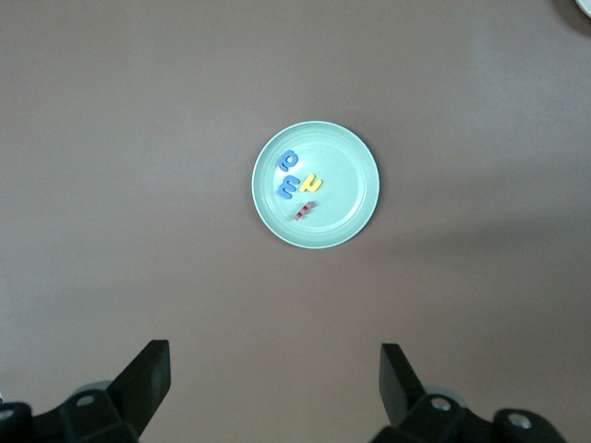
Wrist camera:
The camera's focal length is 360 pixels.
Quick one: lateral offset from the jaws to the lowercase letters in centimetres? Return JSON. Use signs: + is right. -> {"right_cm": 2.0}
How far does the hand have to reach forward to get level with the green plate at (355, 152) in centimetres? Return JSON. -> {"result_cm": 40.8}
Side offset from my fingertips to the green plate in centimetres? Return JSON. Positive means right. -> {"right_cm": 9.8}
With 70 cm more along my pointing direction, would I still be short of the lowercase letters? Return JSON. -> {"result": false}
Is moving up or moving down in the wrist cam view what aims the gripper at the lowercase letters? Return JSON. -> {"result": "up"}
